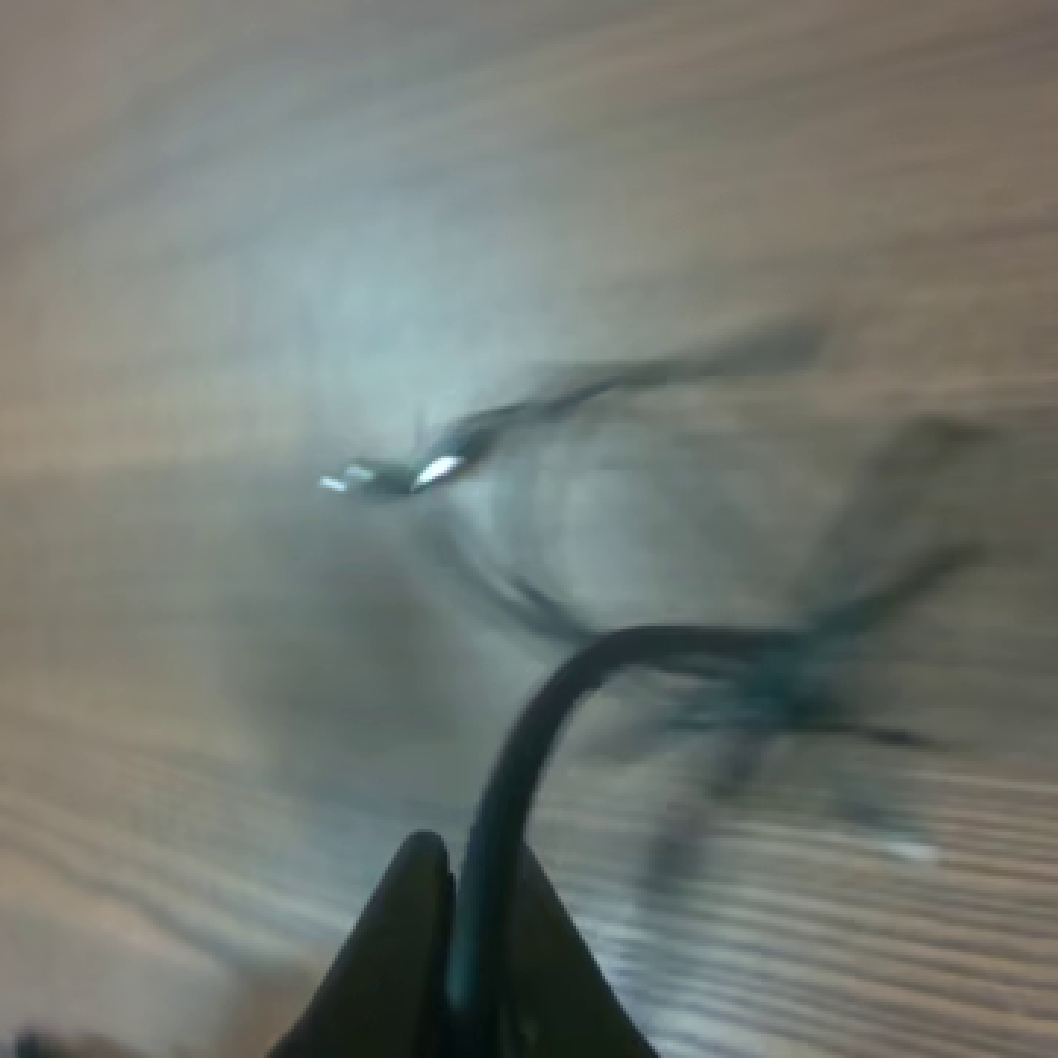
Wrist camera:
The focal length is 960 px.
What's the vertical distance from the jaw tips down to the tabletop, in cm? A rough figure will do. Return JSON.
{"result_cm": 26}

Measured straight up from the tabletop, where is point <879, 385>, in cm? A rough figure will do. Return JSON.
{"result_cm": 0}

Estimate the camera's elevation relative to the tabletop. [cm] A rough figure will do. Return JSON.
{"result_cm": 34}

